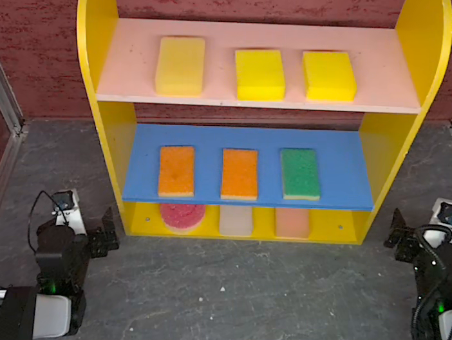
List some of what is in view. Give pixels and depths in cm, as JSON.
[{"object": "peach orange sponge", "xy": [290, 223], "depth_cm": 100.0}, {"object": "orange sponge", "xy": [238, 180], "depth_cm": 91.4}, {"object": "round pink smiley sponge", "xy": [178, 215], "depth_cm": 99.7}, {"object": "orange sponge", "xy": [176, 164], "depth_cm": 94.2}, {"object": "green yellow scouring sponge", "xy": [301, 168], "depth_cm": 93.8}, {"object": "pale yellow sponge", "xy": [179, 73], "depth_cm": 69.9}]
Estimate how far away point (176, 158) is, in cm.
94.5
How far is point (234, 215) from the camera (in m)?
1.01
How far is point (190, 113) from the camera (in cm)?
126.7
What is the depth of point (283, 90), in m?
0.69
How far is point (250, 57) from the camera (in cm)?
72.2
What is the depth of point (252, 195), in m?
0.90
